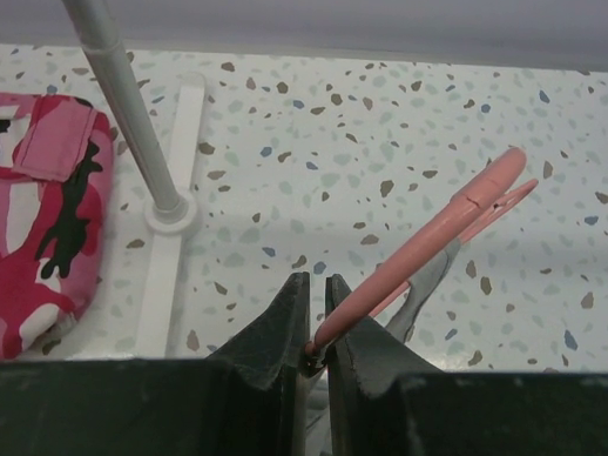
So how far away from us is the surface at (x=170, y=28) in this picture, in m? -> 0.618 m
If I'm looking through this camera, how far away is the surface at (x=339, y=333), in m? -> 0.095 m
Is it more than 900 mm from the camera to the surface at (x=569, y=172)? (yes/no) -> No
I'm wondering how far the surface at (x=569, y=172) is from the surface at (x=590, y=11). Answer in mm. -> 221 mm
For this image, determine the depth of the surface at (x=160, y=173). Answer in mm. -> 411 mm
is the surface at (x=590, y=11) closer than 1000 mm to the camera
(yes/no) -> Yes
